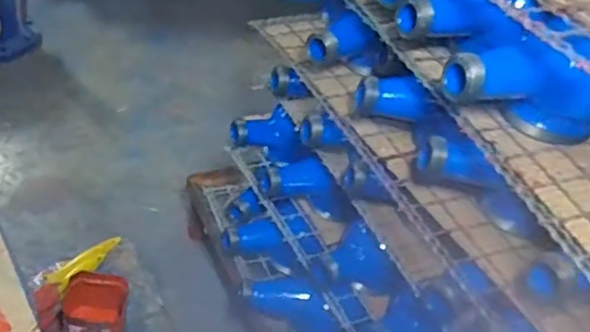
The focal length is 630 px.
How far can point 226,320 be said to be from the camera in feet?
3.351

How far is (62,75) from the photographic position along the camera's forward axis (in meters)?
1.258

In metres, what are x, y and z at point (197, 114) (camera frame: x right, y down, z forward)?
(-0.199, -0.103, 1.260)

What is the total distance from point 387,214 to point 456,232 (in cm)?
12.5

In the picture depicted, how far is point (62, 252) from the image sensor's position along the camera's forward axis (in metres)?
0.958

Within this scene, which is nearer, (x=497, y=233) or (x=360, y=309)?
(x=497, y=233)

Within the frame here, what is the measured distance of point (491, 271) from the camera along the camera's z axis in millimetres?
624

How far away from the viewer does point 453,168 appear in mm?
621

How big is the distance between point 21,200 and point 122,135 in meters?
0.236

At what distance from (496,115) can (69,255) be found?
664mm

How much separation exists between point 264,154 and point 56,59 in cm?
60.4

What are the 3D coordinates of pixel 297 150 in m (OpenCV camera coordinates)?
(-0.001, -0.021, 0.912)

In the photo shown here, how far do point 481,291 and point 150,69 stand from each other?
0.935 m

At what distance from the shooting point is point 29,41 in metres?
1.292

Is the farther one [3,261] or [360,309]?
[360,309]

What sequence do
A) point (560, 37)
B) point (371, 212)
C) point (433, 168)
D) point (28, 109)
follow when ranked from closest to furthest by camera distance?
point (560, 37) < point (433, 168) < point (371, 212) < point (28, 109)

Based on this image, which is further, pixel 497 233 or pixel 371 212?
pixel 371 212

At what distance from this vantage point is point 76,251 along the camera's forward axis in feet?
3.170

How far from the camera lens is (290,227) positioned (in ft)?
2.866

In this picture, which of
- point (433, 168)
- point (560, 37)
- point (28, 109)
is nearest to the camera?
point (560, 37)

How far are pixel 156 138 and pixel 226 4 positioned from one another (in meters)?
0.711

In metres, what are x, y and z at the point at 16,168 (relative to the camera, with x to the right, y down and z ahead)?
(-0.503, 0.002, 1.074)

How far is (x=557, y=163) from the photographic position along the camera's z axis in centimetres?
58.5
